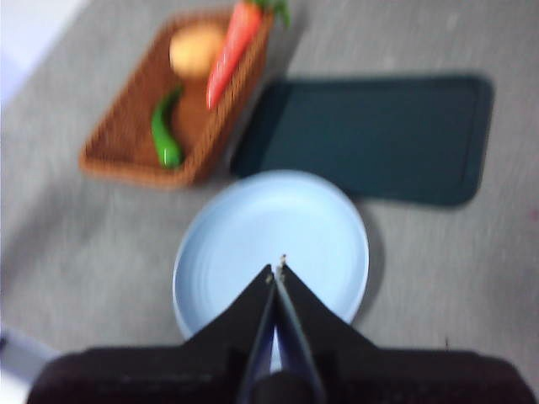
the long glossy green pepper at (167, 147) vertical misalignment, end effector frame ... 4 cm down.
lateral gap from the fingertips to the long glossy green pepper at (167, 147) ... 14 cm to the left.
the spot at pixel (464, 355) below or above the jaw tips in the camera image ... Below.
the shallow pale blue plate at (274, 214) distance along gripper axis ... 28 cm.
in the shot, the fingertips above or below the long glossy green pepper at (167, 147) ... Below.
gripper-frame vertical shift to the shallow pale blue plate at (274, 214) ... 9 cm down.
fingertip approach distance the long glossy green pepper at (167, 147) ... 37 cm.
